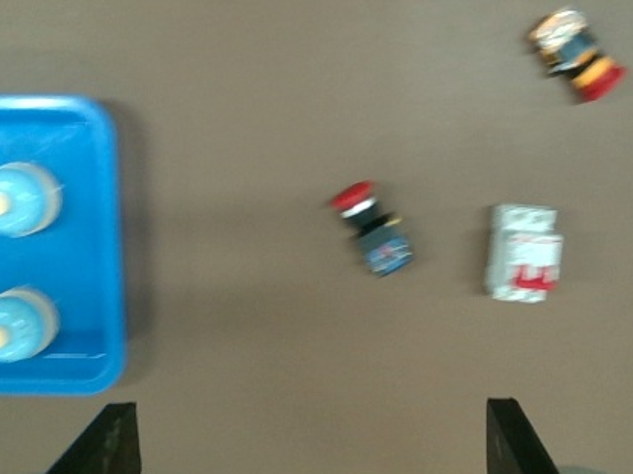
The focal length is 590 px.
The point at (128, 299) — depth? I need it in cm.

It's 55.7 cm away.

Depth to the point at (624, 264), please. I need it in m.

The point at (624, 264) sits about 0.512 m away.

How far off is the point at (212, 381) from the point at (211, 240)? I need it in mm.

Looks like 135 mm.

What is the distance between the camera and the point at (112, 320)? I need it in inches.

It's roughly 20.8 in from the lens.

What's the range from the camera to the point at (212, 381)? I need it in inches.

Close to 22.3 in.

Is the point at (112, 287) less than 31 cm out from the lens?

no

